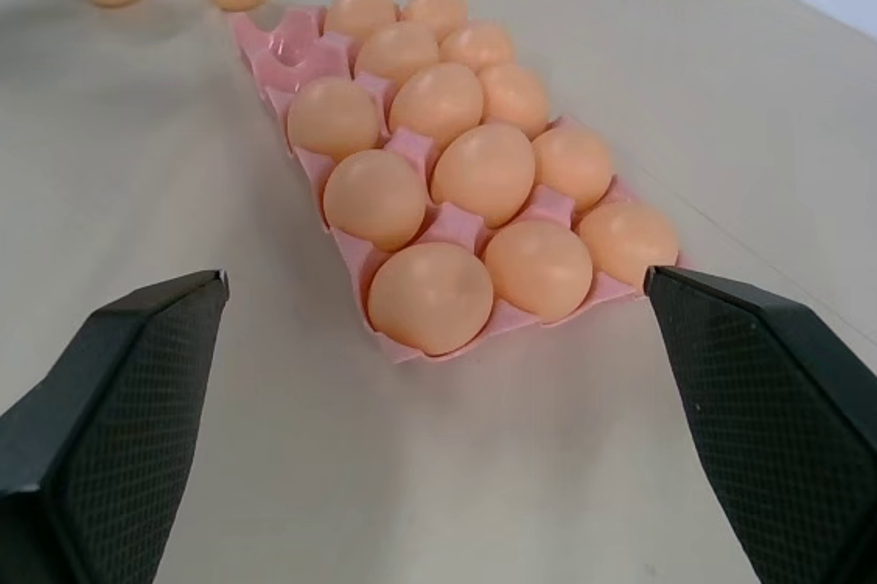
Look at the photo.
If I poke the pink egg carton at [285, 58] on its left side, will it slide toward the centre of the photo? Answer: Yes
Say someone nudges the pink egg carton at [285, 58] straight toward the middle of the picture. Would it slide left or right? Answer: Right
